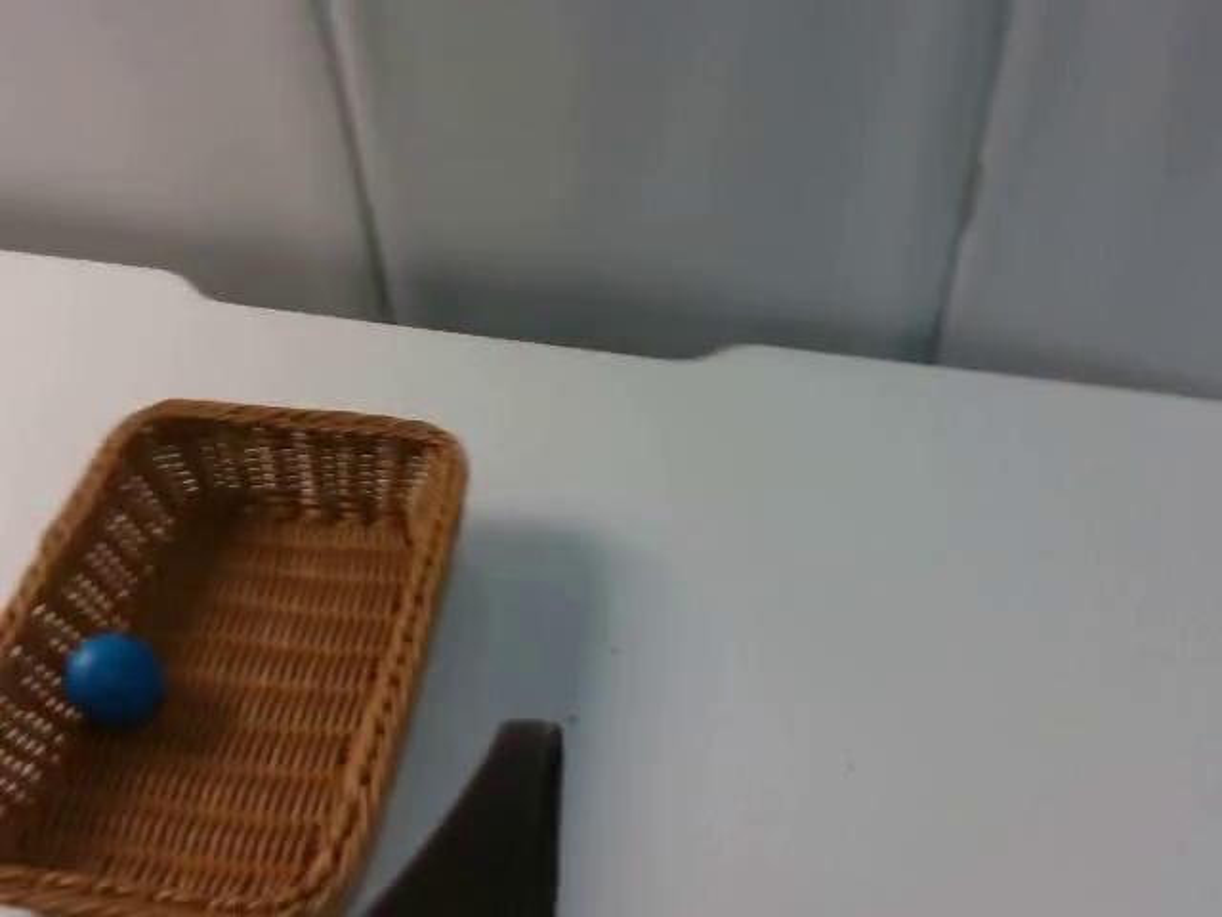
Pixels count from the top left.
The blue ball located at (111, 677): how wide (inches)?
about 1.8 inches
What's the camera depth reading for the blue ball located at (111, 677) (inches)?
about 20.7 inches
